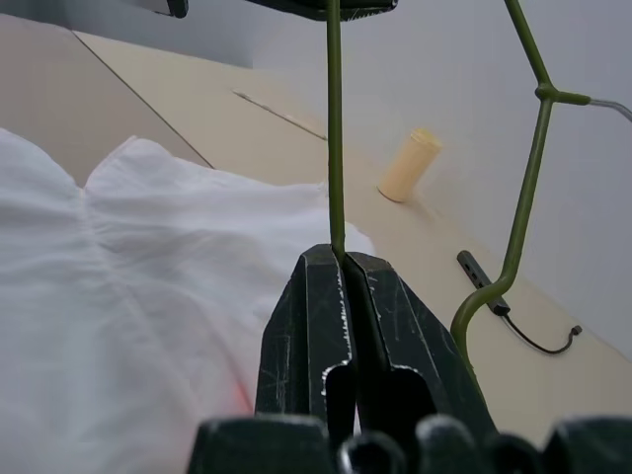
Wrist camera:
<question>Checking: how far is pixel (x=109, y=323) from my camera right now? Tell me briefly.</question>
<answer>It's 0.224 m away.</answer>
<question>pixel (x=368, y=318) vs pixel (x=143, y=121), which is further away
Tell me briefly.</question>
<answer>I'd go with pixel (x=143, y=121).</answer>
<question>Tell me which of pixel (x=295, y=186) and pixel (x=410, y=345) is more distant from the lens. Tell me briefly.</question>
<answer>Pixel (x=295, y=186) sits farther back.</answer>
<question>Can you measure pixel (x=295, y=186) to pixel (x=143, y=121)? Tell me briefly.</question>
<answer>roughly 0.207 m</answer>
<question>How far is pixel (x=410, y=345) from pixel (x=168, y=109)? Tell me briefly.</question>
<answer>0.561 m</answer>
